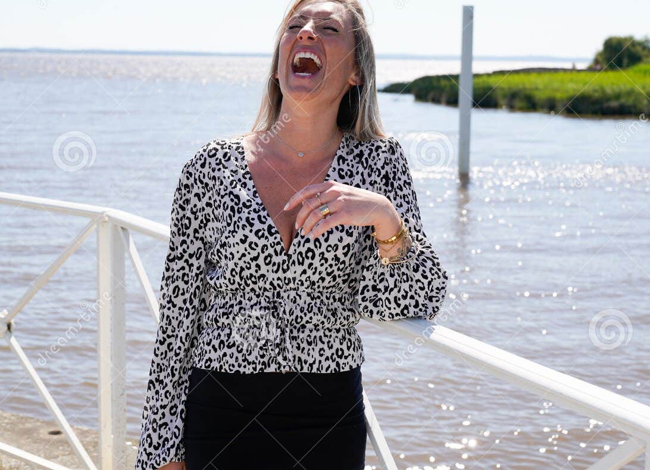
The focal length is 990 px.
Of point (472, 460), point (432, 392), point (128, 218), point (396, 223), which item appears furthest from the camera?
point (432, 392)

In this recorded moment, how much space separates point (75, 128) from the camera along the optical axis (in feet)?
98.0

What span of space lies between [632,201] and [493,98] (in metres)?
29.8

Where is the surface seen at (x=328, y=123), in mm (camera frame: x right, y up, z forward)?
(7, 240, 2138)

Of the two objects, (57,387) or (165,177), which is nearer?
(57,387)

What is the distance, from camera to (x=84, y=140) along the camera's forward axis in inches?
1003

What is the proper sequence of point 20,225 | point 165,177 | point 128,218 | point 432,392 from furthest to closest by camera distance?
point 165,177 → point 20,225 → point 432,392 → point 128,218

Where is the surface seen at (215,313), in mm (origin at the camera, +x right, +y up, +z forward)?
(-226, -161, 2049)

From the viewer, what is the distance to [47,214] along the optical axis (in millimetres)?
12887

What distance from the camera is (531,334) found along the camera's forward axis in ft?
25.8

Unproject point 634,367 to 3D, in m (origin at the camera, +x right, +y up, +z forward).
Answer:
(2.21, -0.95, 7.05)

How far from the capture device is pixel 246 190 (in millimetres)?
2054

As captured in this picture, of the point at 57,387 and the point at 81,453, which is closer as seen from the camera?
the point at 81,453

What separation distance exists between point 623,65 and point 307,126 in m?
54.2

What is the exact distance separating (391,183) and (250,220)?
32 centimetres

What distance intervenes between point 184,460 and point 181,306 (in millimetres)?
339

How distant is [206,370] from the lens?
2045 mm

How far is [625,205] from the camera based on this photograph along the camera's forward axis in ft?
50.1

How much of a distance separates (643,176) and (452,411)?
13857 mm

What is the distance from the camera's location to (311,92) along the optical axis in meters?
2.06

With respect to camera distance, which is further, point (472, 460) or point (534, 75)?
point (534, 75)

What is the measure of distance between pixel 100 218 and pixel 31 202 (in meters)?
0.44

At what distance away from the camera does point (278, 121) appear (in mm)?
2183
